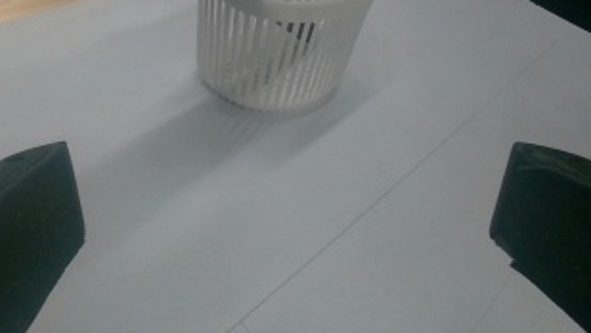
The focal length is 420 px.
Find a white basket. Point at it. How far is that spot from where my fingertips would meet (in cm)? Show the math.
Where the fingertips would meet: pixel (278, 177), depth: about 10.8 cm
White basket: pixel (276, 44), depth: about 25.6 cm
Forward = object depth - fingertip depth = 25.6 - 10.8 = 14.8 cm
Right of the fingertips: about 0.5 cm
Down from the fingertips: about -8.8 cm
Straight-line distance = sqrt(forward^2 + right^2 + down^2) = sqrt(14.8^2 + 0.5^2 + (-8.8)^2) = 17.2 cm
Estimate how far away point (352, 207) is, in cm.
27.6
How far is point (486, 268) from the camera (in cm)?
26.5
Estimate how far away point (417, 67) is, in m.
0.39
